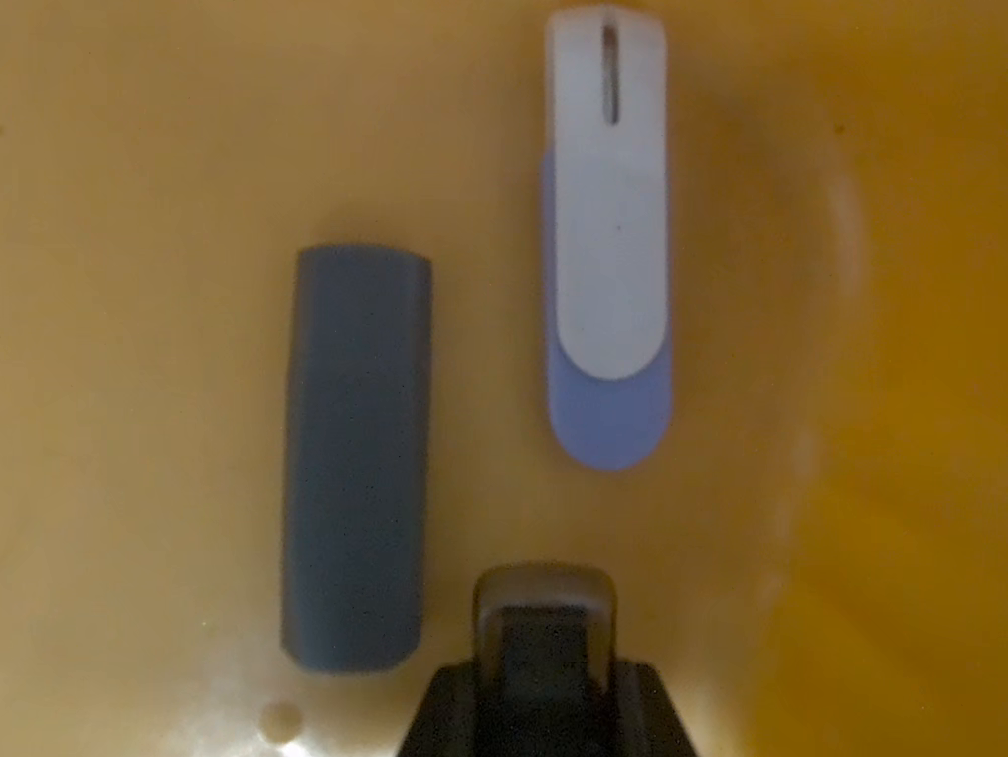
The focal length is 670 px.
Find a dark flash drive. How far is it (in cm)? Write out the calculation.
Position in the image: (364, 288)
Endpoints: (348, 672), (363, 245)
Size in pixels = √((363 − 348)² + (672 − 245)²) = 427 px
Actual size ≈ 5.5 cm
Distance from the camera = focal length × actual size / size in pixels = 670 × 5.5 / 427 = 8.6 cm
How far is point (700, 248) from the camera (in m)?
0.103
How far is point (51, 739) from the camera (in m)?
0.097
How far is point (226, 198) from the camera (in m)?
0.094
